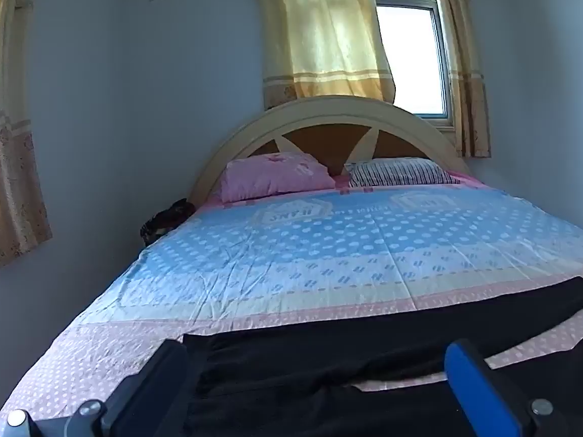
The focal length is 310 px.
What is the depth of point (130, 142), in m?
1.851
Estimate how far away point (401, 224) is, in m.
1.002
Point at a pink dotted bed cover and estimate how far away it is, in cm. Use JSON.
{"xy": [168, 295], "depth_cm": 68.6}
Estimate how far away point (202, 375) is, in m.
0.415
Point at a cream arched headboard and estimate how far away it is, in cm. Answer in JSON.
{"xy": [336, 129], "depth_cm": 184.7}
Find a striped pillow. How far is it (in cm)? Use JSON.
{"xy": [378, 172], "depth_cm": 167.3}
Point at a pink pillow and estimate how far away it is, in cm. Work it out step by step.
Location: (269, 174)
Edges: (221, 182), (325, 167)
Size in the image = sqrt((325 - 221)**2 + (182 - 167)**2) = 105 px
True size ~ 57.1 cm
Depth = focal length * true size / size in the image = 310 * 57.1 / 105 = 168.6 cm
